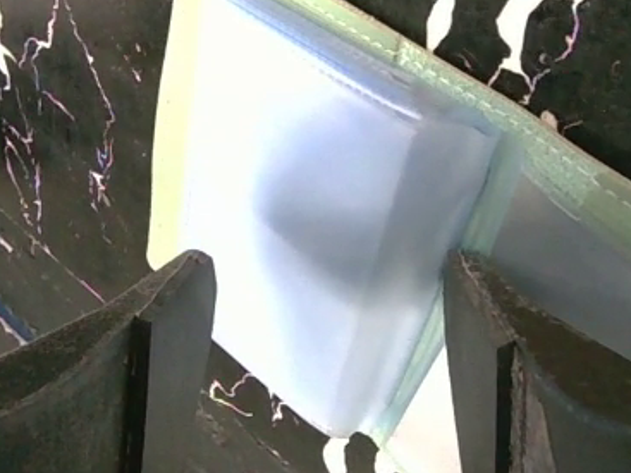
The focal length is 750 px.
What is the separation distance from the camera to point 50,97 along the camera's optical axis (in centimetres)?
24.0

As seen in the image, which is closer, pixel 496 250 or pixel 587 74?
pixel 587 74

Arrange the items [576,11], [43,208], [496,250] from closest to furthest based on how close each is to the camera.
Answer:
[576,11], [496,250], [43,208]

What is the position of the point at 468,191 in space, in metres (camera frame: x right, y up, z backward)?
(0.028, 0.008, -0.134)

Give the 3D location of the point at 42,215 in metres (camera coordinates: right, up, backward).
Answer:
(-0.100, 0.008, -0.281)

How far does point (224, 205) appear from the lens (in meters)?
0.169

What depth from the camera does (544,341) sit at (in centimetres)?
9.2

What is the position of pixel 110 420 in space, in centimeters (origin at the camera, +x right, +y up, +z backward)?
(-2.3, -2.1, -8.8)

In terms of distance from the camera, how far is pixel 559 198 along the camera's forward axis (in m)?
0.124

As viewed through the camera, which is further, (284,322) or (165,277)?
(284,322)

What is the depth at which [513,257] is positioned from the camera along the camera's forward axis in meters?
0.136

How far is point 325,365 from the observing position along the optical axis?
0.170m

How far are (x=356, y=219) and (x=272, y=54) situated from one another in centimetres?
3.6

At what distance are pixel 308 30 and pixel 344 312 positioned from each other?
58mm

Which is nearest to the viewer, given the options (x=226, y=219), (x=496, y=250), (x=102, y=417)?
(x=102, y=417)

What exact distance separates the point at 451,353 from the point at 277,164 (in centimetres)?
5.2

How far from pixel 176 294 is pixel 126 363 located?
0.073ft

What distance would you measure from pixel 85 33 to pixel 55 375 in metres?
0.149

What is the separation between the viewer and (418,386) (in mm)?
169

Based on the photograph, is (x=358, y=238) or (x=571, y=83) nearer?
(x=571, y=83)

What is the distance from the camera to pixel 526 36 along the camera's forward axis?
121mm

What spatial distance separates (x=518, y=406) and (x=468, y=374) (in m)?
0.032

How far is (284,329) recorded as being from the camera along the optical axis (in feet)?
0.571
